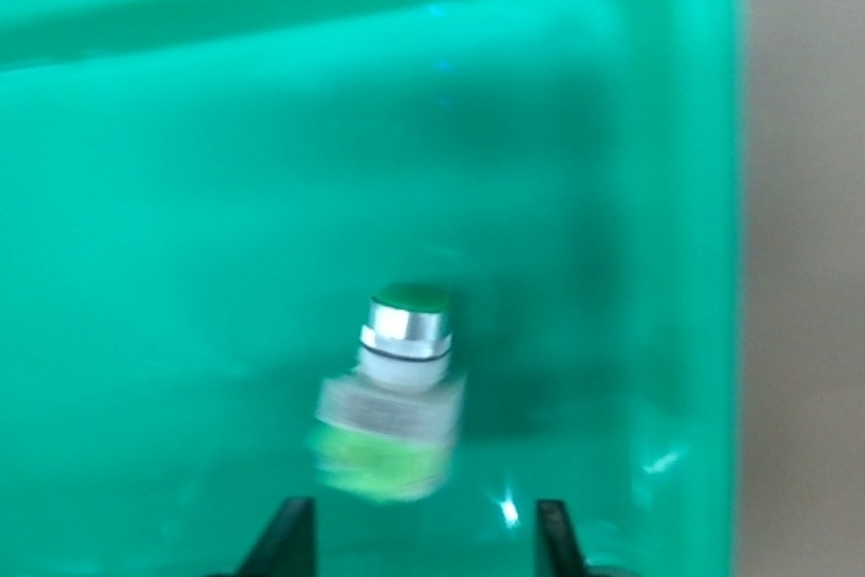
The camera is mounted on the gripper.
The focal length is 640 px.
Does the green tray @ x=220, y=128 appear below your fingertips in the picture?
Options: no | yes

no

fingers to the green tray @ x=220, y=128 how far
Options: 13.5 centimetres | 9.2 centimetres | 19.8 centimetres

13.5 centimetres

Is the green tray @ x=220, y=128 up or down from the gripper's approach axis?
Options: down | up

up

